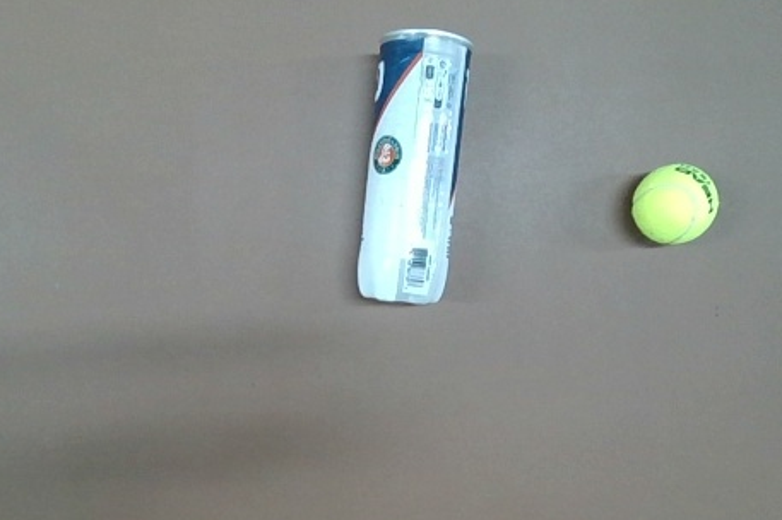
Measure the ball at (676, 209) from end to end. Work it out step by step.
Actual size ≈ 6.5 cm
Endpoints: (657, 170), (692, 241)
Apparent size = √((692 − 657)² + (241 − 170)²) = 79 px
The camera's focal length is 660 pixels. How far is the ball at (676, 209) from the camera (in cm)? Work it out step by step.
Distance from the camera = focal length × actual size ÷ apparent size = 660 × 6.5 ÷ 79 = 54.3 cm
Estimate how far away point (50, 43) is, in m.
0.563
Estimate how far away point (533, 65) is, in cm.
56.8
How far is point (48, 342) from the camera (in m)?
0.605
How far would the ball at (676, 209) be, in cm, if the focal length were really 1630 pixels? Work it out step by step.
Distance from the camera = focal length × actual size ÷ apparent size = 1630 × 6.5 ÷ 79 = 134.1 cm
